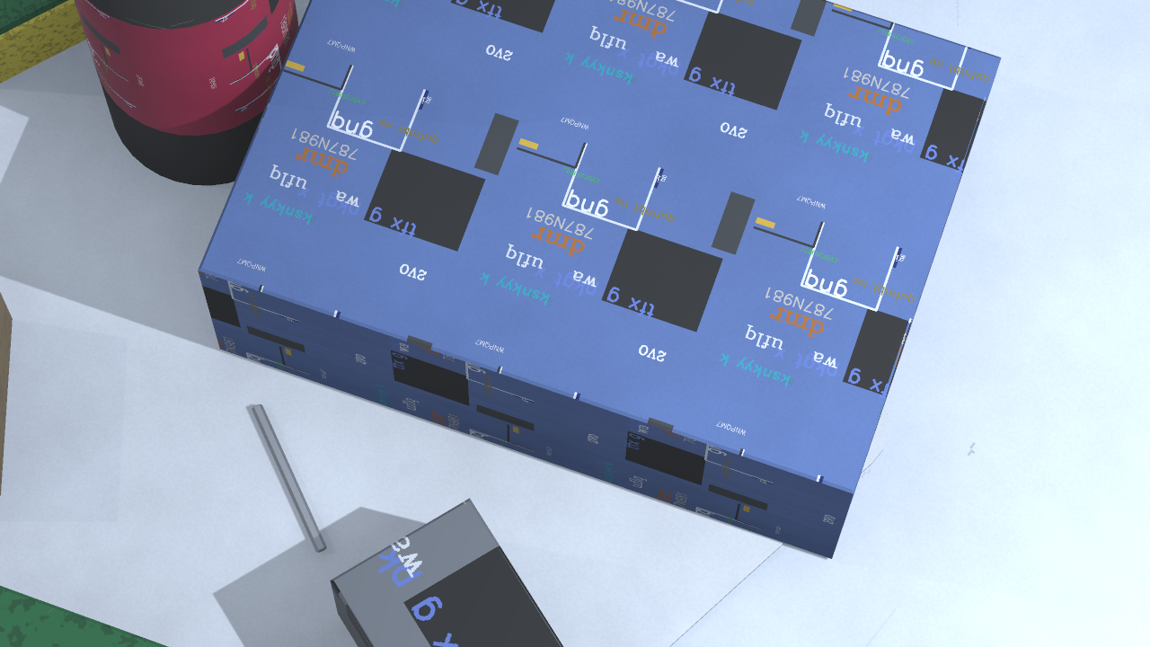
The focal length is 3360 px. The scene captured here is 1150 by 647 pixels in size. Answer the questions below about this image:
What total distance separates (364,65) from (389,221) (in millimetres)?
47

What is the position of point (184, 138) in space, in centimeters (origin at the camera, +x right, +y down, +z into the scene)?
(-11.2, -5.3, 96.6)

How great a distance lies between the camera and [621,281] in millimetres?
919

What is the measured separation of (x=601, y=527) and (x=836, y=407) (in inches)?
3.74

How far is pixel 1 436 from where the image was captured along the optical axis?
96.9 cm

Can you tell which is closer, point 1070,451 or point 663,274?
point 663,274

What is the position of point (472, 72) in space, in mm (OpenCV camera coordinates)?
(-29, -70, 938)

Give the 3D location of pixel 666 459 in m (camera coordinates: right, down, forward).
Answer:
(0.025, 0.038, 0.931)

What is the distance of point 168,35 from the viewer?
0.90m

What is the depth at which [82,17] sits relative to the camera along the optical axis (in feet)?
3.02

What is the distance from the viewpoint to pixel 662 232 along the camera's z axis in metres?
0.92

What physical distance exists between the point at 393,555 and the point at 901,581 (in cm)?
15.0

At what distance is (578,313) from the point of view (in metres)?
0.92

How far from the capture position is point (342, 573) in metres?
0.92

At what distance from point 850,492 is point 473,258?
0.12 metres

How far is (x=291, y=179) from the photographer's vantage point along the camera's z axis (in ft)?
3.04

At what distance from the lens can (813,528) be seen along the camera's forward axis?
94.4cm

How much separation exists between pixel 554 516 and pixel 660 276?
90 mm

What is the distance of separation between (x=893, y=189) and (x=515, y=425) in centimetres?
12.6
